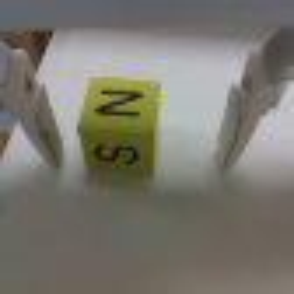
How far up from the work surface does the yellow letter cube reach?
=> Roughly 3.3 centimeters
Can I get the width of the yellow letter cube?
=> Roughly 3.3 centimeters
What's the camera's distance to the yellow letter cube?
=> Roughly 16.4 centimeters
